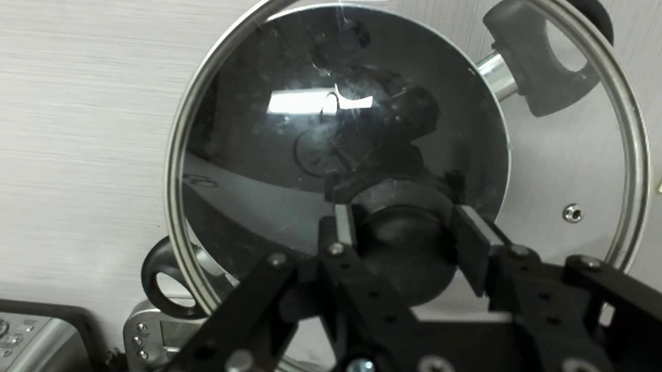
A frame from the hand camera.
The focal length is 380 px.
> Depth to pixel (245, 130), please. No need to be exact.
About 8 inches.
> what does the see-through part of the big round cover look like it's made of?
it looks like clear glass.
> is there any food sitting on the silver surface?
no, there's no food on it.
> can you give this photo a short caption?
robot gripper holding a lid over a pot
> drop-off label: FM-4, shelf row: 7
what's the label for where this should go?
FM-4
